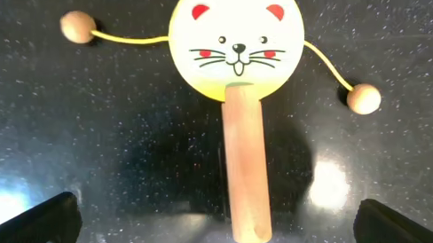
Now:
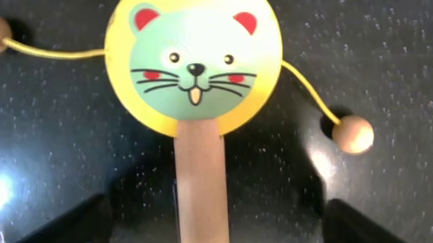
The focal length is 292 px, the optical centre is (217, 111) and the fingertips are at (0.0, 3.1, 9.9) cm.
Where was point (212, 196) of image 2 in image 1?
[254, 145]
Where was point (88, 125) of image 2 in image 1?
[150, 99]
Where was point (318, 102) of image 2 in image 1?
[334, 74]
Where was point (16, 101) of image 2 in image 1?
[94, 81]
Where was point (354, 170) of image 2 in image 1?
[366, 132]
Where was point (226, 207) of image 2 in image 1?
[264, 155]
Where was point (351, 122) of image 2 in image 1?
[363, 88]
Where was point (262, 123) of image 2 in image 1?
[289, 94]
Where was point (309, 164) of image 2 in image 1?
[329, 127]
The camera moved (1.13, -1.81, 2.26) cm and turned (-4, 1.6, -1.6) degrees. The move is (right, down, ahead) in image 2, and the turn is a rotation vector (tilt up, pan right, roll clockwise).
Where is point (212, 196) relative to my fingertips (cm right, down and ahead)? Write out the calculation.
Match in image 1: (254, 145)
Lens distortion: small
Without the rotation = (254, 145) rotated by (4, -1.6, 1.6) degrees = (245, 125)
Disparity in y = 125 - 196 = -71 px
Pixels from centre = 125 - 111 = 14 px
Depth = (focal length * move down - pixels from centre * move ahead) / disparity = (292 * (-1.81) - 14 * 2.26) / (-71) = (-528.52 - 31.64) / (-71) = -560.16 / (-71) = 7.9 cm
Right of the camera = (x - centre x) * depth / focal length = (212 - 217) * 7.9 / 292 = -0.1 cm
Down from the camera = (y - centre y) * depth / focal length = (196 - 111) * 7.9 / 292 = 2.3 cm
From the fingertips = (right, down, depth) - fingertips = (-0.1, 2.3, 7.9) - (0.0, 3.1, 9.9) = (-0.1, -0.8, -2.0) cm
Between the fingers? maybe
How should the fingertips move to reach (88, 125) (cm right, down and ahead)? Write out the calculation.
Match in image 1: (150, 99)
Lens distortion: small
Without the rotation = (150, 99) rotated by (4, -1.6, 1.6) degrees = (142, 76)
Disparity in x = 142 - 88 = 54 px
Pixels from centre = 142 - 217 = -75 px
Depth = (focal length * move right - pixels from centre * move ahead) / disparity = (292 * 1.13 - (-75) * 2.26) / 54 = (329.96 - (-169.5)) / 54 = 499.46 / 54 = 9.2 cm
Right of the camera = (x - centre x) * depth / focal length = (88 - 217) * 9.2 / 292 = -4.1 cm
Down from the camera = (y - centre y) * depth / focal length = (125 - 111) * 9.2 / 292 = 0.4 cm
From the fingertips = (right, down, depth) - fingertips = (-4.1, 0.4, 9.2) - (0.0, 3.1, 9.9) = (-4.1, -2.7, -0.7) cm
Between the fingers? no
